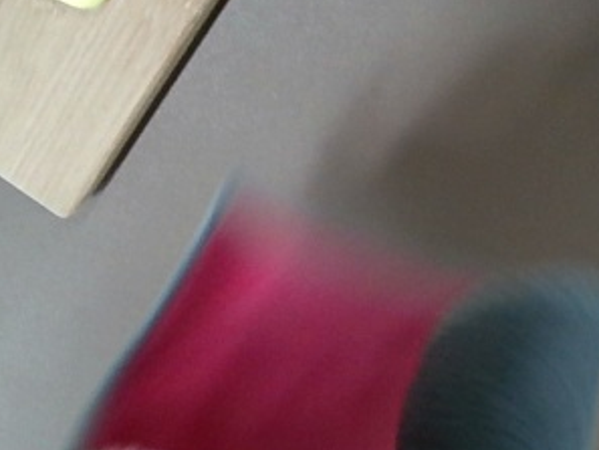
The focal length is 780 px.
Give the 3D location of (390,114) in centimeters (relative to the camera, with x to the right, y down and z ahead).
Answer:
(3.2, -3.8, 27.1)

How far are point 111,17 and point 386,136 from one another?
98 millimetres

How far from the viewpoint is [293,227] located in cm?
29.9

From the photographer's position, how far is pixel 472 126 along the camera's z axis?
265mm

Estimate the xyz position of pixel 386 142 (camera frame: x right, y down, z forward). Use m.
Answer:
(0.031, -0.029, 0.276)

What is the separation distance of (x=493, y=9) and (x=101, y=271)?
18.6 centimetres

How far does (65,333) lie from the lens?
0.349m

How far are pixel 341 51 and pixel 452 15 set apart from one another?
0.039 metres

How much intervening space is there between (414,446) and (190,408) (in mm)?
79

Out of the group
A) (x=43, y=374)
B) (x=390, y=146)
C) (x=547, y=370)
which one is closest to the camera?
(x=547, y=370)

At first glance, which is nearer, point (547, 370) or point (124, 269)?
point (547, 370)

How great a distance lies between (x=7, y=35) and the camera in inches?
10.90

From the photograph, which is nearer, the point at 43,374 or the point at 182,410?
the point at 182,410

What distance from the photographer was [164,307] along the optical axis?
314mm

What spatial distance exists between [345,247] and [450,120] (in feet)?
0.211

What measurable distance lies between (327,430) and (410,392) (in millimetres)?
57

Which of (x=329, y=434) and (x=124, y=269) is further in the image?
(x=124, y=269)

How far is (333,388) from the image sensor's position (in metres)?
0.239

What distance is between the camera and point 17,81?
0.934ft

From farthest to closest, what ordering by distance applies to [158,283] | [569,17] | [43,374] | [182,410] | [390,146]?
[43,374] → [158,283] → [390,146] → [569,17] → [182,410]

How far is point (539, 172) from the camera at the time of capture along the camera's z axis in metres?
0.267

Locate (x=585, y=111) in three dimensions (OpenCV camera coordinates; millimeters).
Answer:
(95, -38, 254)

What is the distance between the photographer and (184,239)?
1.026 feet
